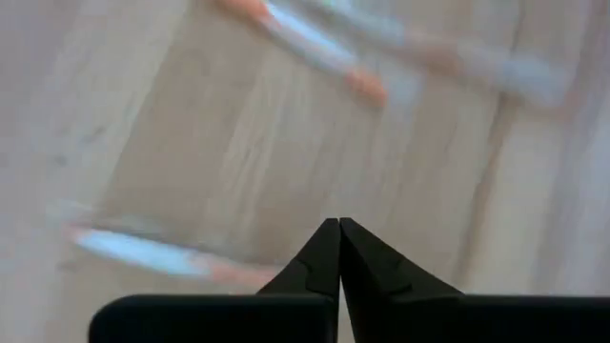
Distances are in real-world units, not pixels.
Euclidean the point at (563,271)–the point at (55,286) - 28.2 cm
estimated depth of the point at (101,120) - 15.2 cm
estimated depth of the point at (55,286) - 14.2 cm
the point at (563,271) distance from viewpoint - 19.1 cm
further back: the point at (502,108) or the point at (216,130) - the point at (502,108)
